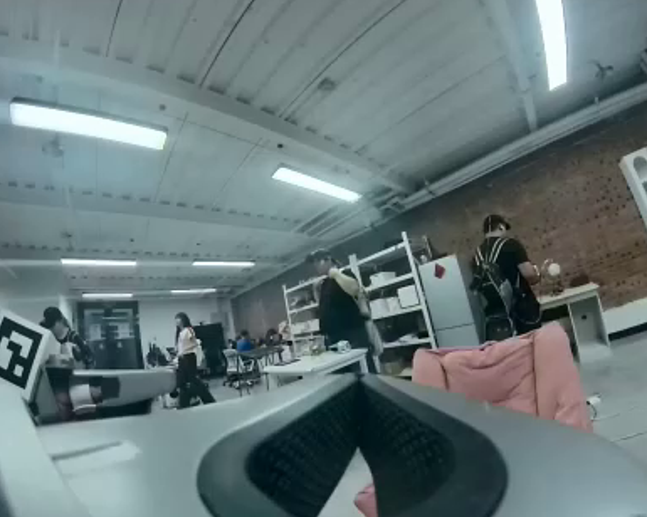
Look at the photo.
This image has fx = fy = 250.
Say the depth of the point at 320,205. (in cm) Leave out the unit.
400.7

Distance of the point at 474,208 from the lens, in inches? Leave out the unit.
117.8

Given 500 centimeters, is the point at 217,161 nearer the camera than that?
yes

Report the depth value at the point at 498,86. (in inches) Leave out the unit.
72.0

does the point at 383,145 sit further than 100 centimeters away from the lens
yes

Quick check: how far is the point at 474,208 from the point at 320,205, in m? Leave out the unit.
2.322

